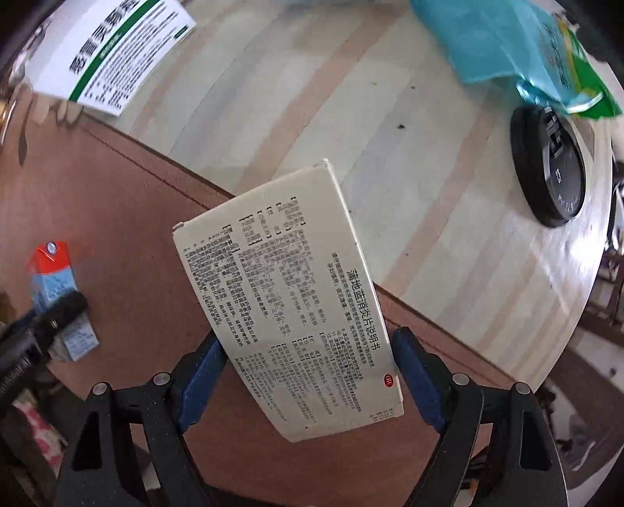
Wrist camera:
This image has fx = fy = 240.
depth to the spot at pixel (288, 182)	3.3 in
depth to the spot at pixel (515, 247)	5.9 in
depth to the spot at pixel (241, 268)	3.6 in
